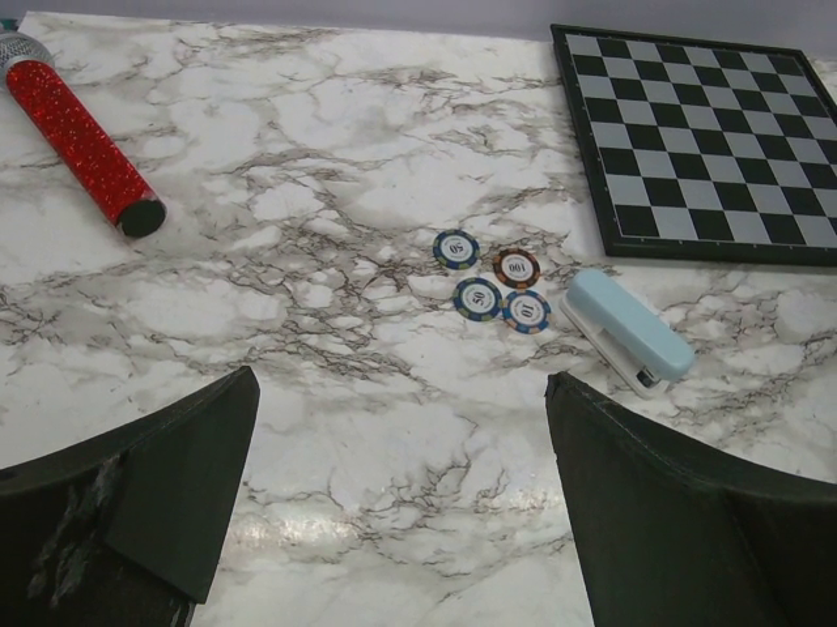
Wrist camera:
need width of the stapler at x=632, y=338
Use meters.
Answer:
It measures about 0.049 m.
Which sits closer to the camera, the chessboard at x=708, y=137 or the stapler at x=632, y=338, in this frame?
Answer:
The stapler is closest.
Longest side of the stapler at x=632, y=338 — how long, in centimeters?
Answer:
close to 10.1 cm
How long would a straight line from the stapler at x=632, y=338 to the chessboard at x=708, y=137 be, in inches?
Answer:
I'd say 11.2 in.
